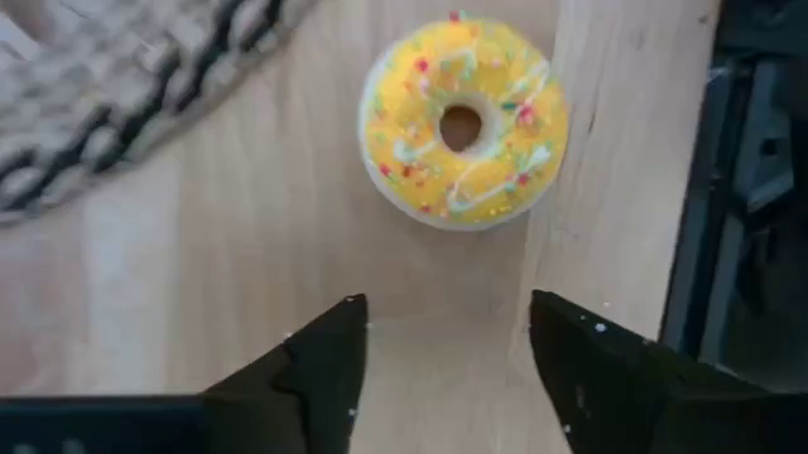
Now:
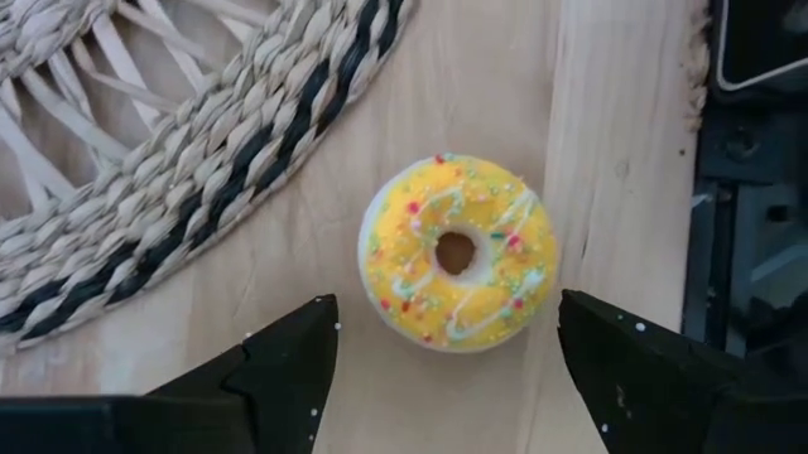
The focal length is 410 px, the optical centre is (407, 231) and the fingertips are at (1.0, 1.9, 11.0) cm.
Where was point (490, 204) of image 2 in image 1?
[504, 71]
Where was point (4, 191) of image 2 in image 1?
out of view
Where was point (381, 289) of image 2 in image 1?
[382, 153]
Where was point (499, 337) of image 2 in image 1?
[500, 212]
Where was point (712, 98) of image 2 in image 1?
out of view
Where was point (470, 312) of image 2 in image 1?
[473, 183]
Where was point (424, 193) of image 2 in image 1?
[436, 52]
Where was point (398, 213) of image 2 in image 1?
[406, 71]
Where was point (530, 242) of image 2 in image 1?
[543, 115]
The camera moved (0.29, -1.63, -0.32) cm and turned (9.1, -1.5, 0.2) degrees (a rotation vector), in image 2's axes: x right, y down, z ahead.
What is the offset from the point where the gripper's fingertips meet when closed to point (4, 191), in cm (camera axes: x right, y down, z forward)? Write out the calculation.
Match in image 1: out of view, so can't triangulate
Estimated depth ≈ 10.7 cm
Right of the camera = (x - centre x) · depth / focal length = (4 - 407) · 10.7 / 410 = -10.5 cm
Down from the camera = (y - centre y) · depth / focal length = (191 - 231) · 10.7 / 410 = -1.0 cm
Offset = (right, down, depth) - fingertips = (-10.5, -1.0, 10.7) - (1.0, 1.9, 11.0) = (-11.5, -2.9, -0.3) cm
Would the fingertips close on that exact spot? no
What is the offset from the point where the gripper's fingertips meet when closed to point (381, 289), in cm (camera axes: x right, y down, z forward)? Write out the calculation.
Match in image 1: (382, 153)
Lens distortion: small
Corrected for the turn = (382, 153) rotated by (-9.1, 1.5, -0.2) degrees = (393, 219)
Parallax in y = 219 - 289 = -70 px
Pixels from centre = 219 - 231 = -12 px
Depth = (focal length · move down - pixels from centre · move ahead) / parallax = (410 · (-1.63) - (-12) · (-0.32)) / (-70) = (-668.3 - 3.84) / (-70) = -672.14 / (-70) = 9.6 cm
Right of the camera = (x - centre x) · depth / focal length = (381 - 407) · 9.6 / 410 = -0.6 cm
Down from the camera = (y - centre y) · depth / focal length = (289 - 231) · 9.6 / 410 = 1.4 cm
Offset = (right, down, depth) - fingertips = (-0.6, 1.4, 9.6) - (1.0, 1.9, 11.0) = (-1.6, -0.5, -1.4) cm
Would the fingertips close on that exact spot? yes
